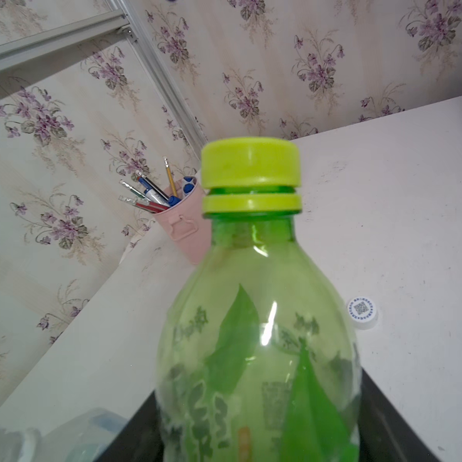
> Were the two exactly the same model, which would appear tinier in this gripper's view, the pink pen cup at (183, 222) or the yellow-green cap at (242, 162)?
the pink pen cup
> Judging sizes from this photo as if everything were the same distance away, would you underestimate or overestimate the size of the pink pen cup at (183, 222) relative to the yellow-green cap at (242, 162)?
underestimate
